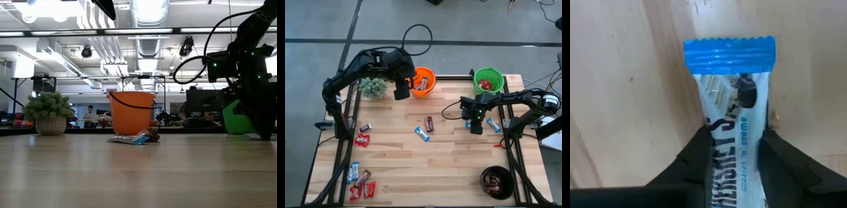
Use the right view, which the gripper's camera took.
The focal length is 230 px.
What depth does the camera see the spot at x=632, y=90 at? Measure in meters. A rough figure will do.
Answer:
Approx. 0.08 m.
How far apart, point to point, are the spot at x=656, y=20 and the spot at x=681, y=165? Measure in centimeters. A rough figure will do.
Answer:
Approx. 4 cm.
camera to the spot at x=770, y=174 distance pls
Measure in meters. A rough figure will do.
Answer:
Approx. 0.08 m.
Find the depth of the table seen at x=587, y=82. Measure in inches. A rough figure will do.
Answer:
Approx. 3 in.
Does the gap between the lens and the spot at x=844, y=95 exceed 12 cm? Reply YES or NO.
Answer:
NO.
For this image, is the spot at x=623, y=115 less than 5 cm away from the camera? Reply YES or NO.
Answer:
NO.
